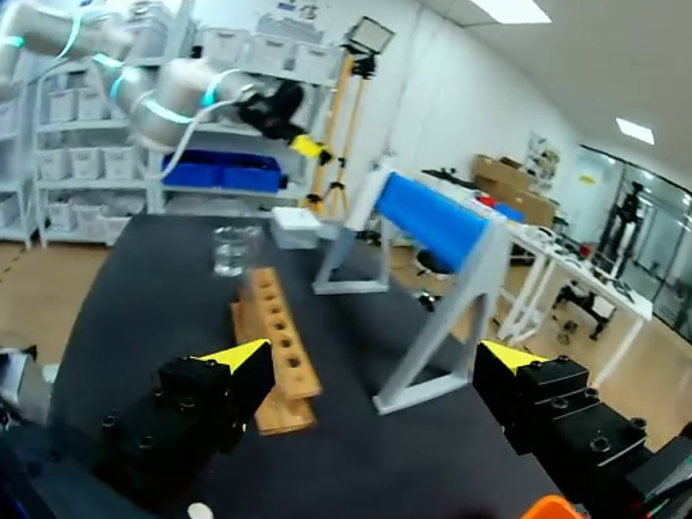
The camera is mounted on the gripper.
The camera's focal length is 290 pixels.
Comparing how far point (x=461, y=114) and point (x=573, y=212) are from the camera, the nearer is point (x=461, y=114).
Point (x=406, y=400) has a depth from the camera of 0.35 m.
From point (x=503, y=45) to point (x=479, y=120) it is 1.05 m.
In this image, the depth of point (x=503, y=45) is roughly 2.20 m.
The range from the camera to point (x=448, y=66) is 2.39 m.
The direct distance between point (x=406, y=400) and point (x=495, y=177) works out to 3.27 m.
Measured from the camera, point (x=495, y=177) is 2.92 m away.
